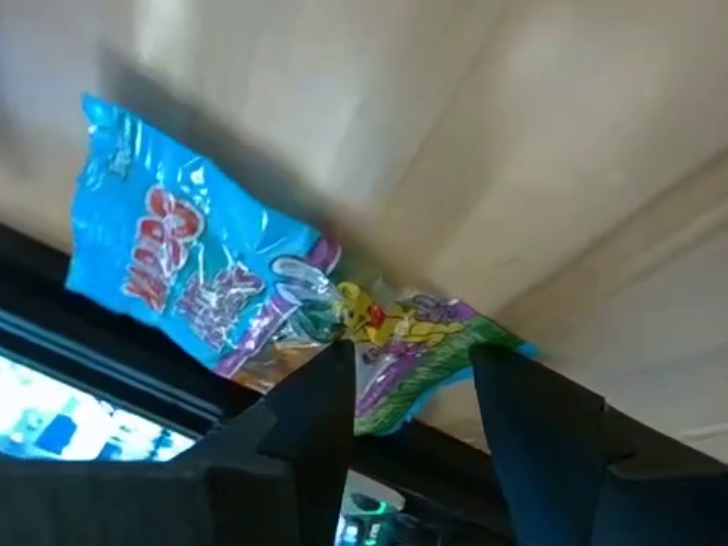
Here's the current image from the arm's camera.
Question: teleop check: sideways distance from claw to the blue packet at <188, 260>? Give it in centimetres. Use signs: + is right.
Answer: -5.0

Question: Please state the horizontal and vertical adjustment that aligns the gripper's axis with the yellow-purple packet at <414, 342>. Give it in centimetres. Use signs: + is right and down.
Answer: [-0.3, -0.5]

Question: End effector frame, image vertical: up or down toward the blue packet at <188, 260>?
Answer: up

